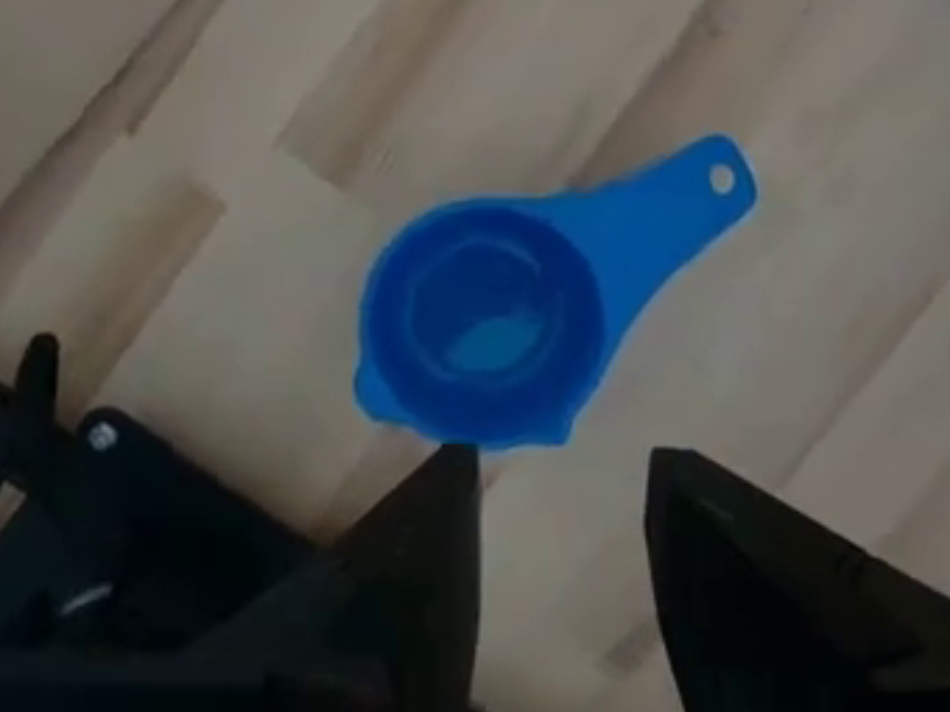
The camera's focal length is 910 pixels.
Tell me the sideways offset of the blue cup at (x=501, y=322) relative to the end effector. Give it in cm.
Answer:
0.7 to the left
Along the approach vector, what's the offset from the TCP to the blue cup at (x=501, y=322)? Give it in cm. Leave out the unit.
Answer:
21.6
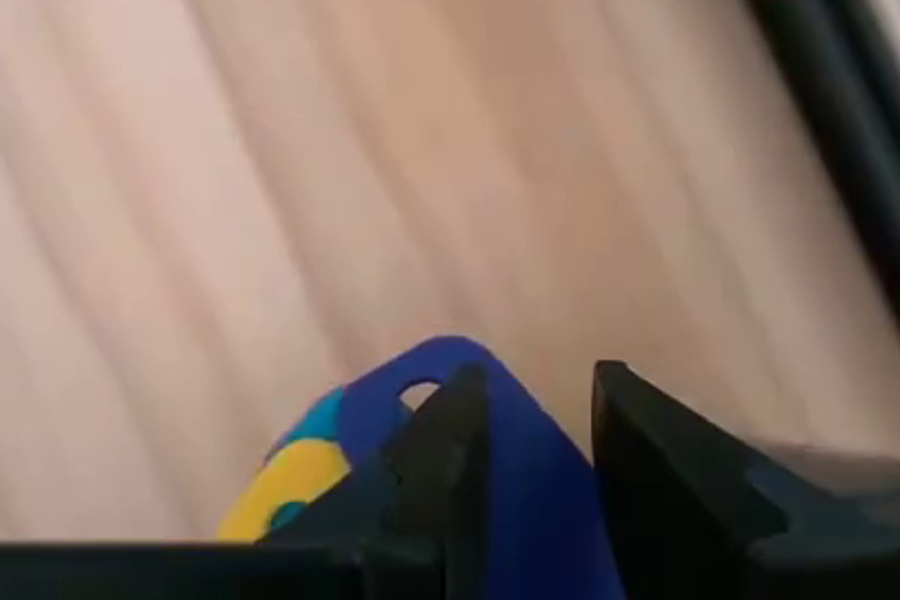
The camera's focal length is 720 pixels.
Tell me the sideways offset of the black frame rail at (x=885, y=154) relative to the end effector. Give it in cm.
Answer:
9.1 to the right
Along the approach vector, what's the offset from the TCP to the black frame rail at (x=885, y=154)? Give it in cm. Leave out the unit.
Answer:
8.2
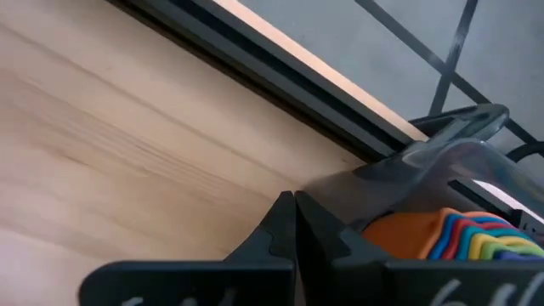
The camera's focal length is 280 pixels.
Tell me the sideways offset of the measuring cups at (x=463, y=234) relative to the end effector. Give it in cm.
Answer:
8.2 to the right
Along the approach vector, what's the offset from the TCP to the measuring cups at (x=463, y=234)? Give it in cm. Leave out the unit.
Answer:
1.3
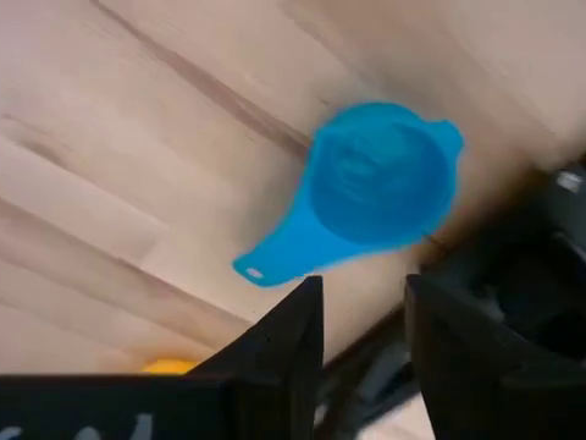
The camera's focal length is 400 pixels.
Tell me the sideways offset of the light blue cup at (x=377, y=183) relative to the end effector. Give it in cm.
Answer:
1.4 to the right
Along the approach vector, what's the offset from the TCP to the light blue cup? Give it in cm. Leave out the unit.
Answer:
10.4
